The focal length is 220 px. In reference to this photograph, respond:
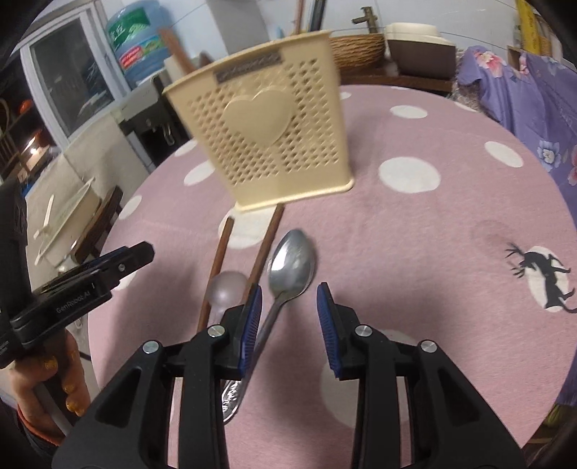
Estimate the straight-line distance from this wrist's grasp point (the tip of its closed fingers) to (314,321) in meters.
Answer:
0.035

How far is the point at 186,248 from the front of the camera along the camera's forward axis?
234 millimetres

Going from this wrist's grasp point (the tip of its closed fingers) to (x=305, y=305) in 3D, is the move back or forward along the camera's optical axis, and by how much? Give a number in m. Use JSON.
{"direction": "forward", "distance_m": 0.027}

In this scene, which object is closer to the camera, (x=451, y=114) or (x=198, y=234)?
(x=198, y=234)

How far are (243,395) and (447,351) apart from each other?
14.1cm

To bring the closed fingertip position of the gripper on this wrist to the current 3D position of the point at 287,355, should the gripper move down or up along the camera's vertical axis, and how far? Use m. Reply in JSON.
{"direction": "down", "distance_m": 0.046}

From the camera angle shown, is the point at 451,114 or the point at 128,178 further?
the point at 128,178

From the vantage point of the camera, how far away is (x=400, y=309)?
0.133 meters

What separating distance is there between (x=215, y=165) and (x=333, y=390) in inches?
8.27

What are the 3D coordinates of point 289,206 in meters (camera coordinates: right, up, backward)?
(0.000, 0.028, -0.230)

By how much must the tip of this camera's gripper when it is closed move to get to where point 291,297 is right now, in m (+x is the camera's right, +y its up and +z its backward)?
(0.001, -0.011, -0.030)

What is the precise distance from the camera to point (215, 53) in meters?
0.658

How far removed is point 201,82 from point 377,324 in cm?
21.8

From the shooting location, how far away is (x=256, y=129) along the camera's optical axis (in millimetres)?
168

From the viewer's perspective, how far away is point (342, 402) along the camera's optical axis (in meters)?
0.105

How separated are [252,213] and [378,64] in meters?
0.804

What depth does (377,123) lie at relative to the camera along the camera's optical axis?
12.07 inches

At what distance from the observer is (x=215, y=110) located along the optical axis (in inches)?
6.11

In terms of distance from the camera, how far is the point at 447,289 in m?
0.128

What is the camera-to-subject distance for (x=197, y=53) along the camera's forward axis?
667 millimetres

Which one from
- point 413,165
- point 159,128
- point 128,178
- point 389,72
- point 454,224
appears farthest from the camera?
point 128,178

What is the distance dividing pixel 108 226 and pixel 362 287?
1.933ft

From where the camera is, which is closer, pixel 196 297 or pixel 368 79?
pixel 196 297

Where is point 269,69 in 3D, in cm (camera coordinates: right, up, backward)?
(-1.4, 11.9, -12.9)

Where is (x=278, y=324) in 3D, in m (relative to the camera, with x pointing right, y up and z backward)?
(-0.008, -0.066, -0.152)

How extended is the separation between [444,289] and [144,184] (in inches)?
22.20

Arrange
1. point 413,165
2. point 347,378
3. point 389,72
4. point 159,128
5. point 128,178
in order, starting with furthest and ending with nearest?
point 128,178, point 159,128, point 389,72, point 413,165, point 347,378
